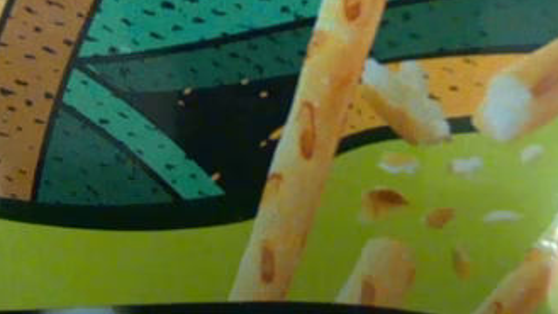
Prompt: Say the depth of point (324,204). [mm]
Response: 57 mm

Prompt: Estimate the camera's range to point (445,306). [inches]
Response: 2.4 in

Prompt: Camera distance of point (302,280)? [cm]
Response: 5.9 cm

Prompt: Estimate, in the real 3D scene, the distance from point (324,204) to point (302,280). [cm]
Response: 0.9 cm

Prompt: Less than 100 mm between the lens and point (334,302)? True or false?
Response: True

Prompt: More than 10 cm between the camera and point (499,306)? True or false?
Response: False

